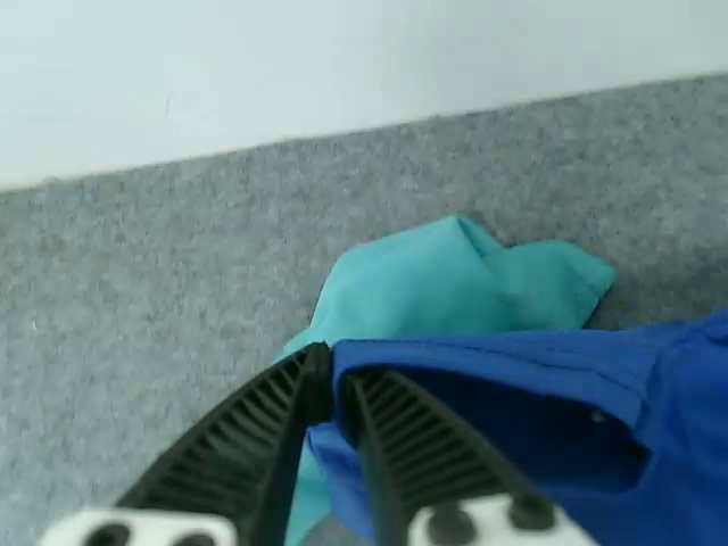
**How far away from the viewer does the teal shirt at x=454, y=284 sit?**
Around 25.2 cm

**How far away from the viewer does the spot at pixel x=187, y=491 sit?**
Around 8.3 cm

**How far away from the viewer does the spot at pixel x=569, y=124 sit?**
Around 34.4 cm

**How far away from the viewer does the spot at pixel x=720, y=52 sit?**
Around 32.5 cm

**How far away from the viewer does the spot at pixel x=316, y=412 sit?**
Around 12.3 cm

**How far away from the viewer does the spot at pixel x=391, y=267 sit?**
Around 25.9 cm

